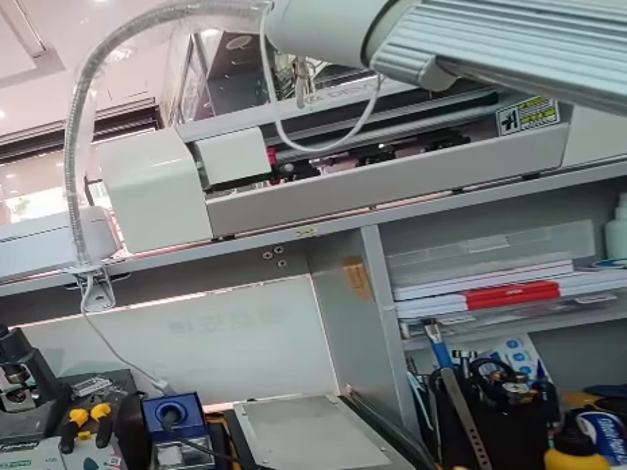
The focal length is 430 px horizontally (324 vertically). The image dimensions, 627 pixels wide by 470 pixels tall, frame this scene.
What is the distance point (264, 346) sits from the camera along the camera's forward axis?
0.65 metres

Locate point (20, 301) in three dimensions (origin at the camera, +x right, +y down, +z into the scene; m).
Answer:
(-0.401, 0.113, 0.531)

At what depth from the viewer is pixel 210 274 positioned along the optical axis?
62.1 cm

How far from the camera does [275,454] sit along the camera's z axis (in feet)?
1.40

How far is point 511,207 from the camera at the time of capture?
0.63 metres

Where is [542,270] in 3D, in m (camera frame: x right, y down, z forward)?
(0.201, 0.054, 0.553)

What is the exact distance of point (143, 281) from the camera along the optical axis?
589mm

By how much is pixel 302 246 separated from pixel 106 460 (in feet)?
1.42

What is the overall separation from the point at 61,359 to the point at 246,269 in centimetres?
33.1

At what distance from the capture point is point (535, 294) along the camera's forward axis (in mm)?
530

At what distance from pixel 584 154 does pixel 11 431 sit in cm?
63.2

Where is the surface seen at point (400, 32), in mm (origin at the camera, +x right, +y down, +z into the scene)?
(25, -95, 208)

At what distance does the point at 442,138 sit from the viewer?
0.60 meters

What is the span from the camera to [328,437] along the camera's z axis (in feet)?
1.51

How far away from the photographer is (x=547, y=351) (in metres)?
0.68
